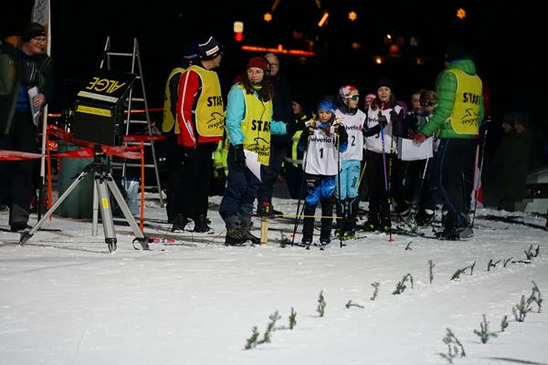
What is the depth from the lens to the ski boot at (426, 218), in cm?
3930.0
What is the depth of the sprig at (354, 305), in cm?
2610.0
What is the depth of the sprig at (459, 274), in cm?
2860.0
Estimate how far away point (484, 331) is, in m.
21.840
